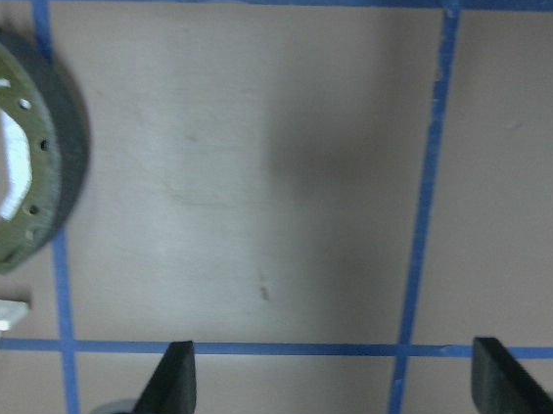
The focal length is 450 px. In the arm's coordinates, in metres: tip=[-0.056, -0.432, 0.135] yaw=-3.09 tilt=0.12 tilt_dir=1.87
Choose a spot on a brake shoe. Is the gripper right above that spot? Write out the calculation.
Brake shoe: at (28, 195)
Going straight down, the gripper lands at: (308, 220)
Error right in the picture ≈ -0.172 m
Error up in the picture ≈ 0.028 m
Picture right, in the arm's axes = (cos(yaw), sin(yaw)) = (cos(-3.09), sin(-3.09)) = (-0.999, -0.052)
Picture up, in the arm's axes = (-sin(yaw), cos(yaw)) = (0.052, -0.999)
Move = error right · picture right + error up · picture up = -0.172 · (-0.999, -0.052) + 0.028 · (0.052, -0.999) = (0.173, -0.019) m
New position = tip + move = (-0.056, -0.432) + (0.173, -0.019) = (0.117, -0.451) m
Distance to move = √(0.173² + (-0.019)²) = 0.174 m
Lined up (within 0.02 m)? 0.174 ≥ 0.02, so no
